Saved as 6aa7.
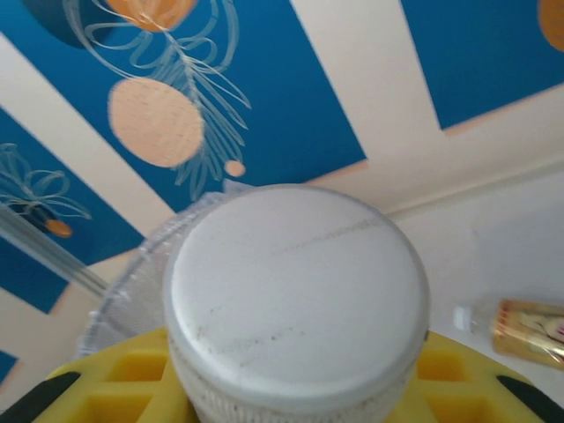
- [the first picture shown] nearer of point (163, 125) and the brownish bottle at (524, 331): The brownish bottle at (524, 331).
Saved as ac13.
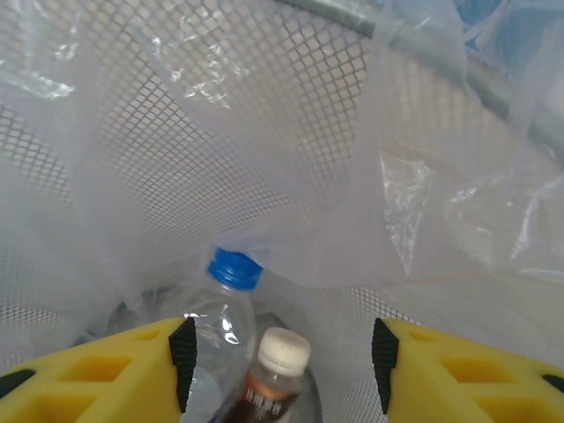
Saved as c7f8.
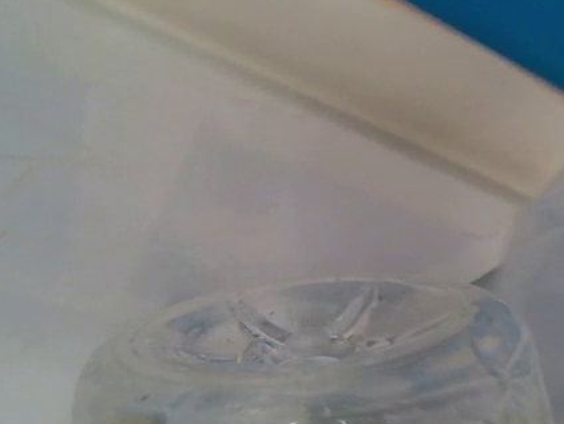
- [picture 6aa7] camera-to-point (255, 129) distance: 59.3 centimetres.
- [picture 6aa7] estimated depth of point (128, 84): 56.3 centimetres.
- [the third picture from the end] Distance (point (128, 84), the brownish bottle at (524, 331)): 63.8 centimetres.
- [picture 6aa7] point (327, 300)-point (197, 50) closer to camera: Point (327, 300).
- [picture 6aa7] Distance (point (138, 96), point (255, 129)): 20.2 centimetres.
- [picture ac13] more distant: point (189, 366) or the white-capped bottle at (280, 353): The white-capped bottle at (280, 353).
